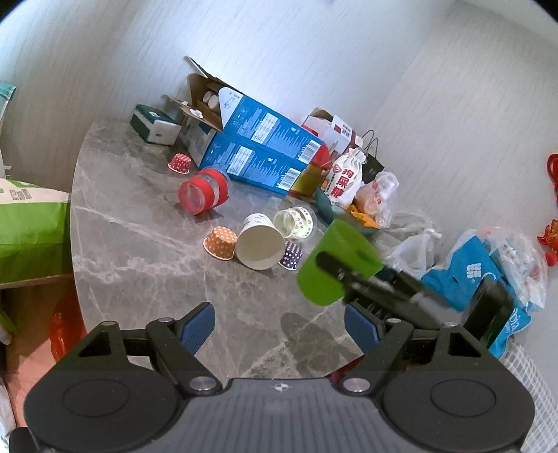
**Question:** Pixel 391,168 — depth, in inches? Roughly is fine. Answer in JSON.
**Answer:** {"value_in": 43}

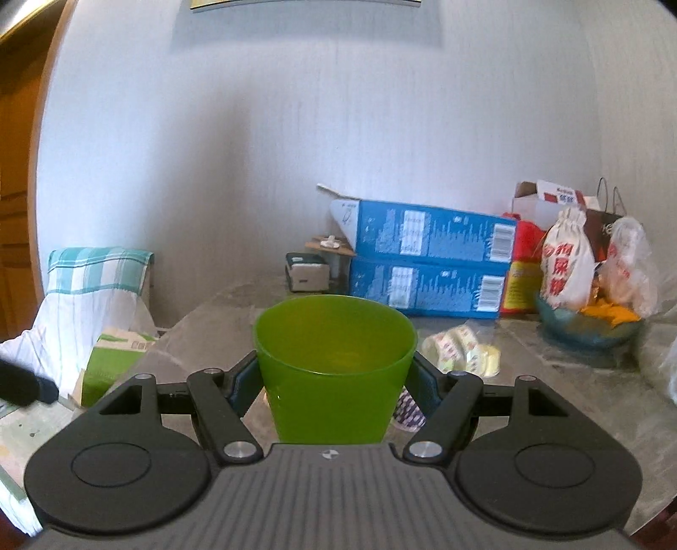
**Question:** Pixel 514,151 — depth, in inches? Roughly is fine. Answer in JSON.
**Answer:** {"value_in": 29}

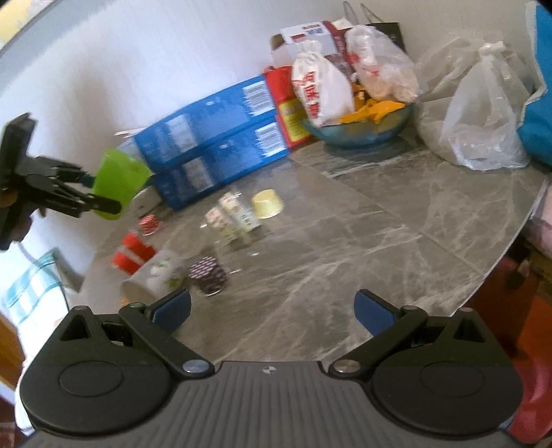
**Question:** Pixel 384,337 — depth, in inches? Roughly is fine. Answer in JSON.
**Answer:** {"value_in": 3}

